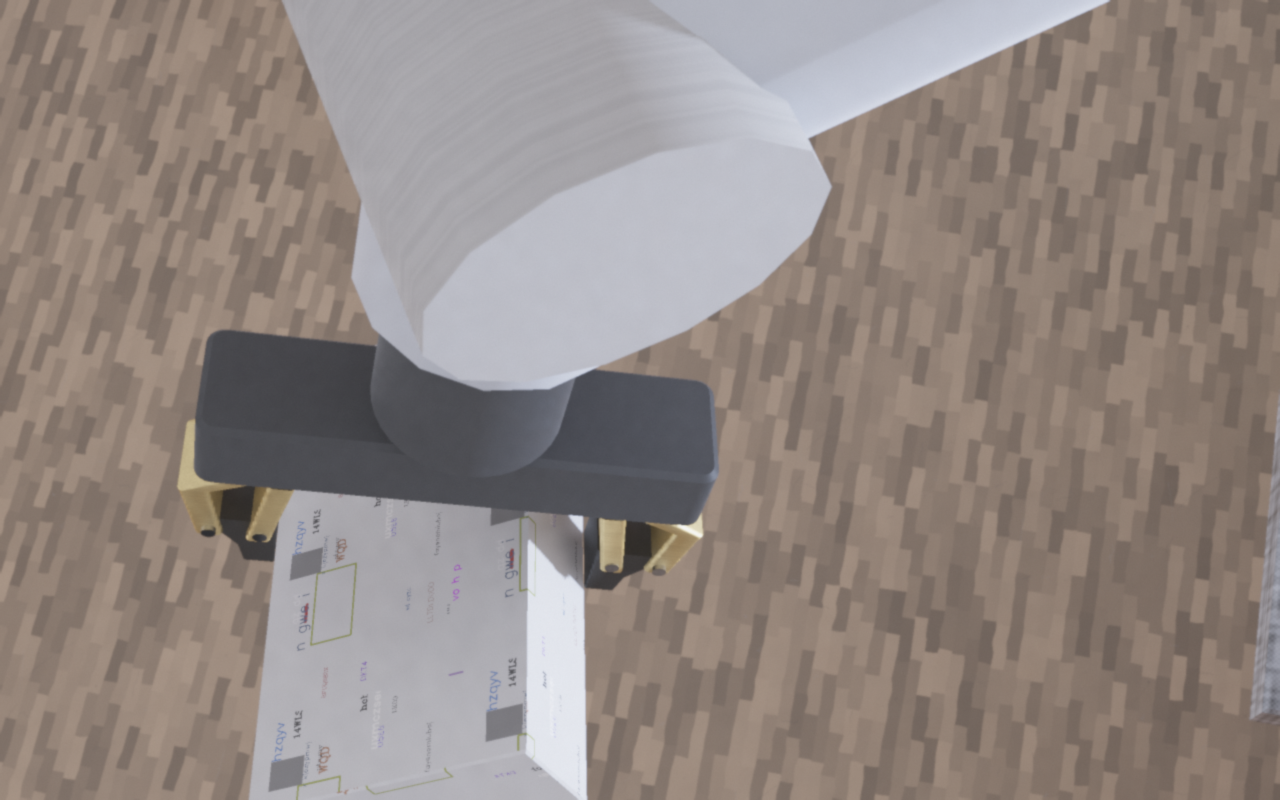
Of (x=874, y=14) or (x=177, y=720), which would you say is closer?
(x=874, y=14)

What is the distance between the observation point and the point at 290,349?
0.50 m

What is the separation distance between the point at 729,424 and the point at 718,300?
4.921ft

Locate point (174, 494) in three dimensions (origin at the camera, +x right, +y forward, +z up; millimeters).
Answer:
(-515, 1951, -105)

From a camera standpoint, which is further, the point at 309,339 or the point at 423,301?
the point at 309,339

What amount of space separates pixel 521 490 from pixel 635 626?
1369mm

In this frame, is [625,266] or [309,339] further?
[309,339]

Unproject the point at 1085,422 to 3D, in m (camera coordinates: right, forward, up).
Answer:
(0.475, 1.879, -0.024)

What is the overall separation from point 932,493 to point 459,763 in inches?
55.86

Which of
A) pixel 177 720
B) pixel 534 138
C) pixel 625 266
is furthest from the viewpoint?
pixel 177 720

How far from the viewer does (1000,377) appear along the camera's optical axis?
1904 mm

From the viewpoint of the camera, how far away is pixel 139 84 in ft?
6.97

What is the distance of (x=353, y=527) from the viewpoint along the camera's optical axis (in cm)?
56.5

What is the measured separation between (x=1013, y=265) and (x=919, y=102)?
0.23 m

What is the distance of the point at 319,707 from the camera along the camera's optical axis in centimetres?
53.0

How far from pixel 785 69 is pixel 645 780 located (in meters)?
1.51

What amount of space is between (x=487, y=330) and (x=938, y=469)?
1539 millimetres

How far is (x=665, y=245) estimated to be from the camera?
0.38 m

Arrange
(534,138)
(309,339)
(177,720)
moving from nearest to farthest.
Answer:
(534,138)
(309,339)
(177,720)

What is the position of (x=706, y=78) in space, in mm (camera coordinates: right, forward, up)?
(13, 353, 64)

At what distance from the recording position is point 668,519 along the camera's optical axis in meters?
0.52

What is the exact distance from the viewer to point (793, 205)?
0.39 metres

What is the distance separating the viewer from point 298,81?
2.11 m
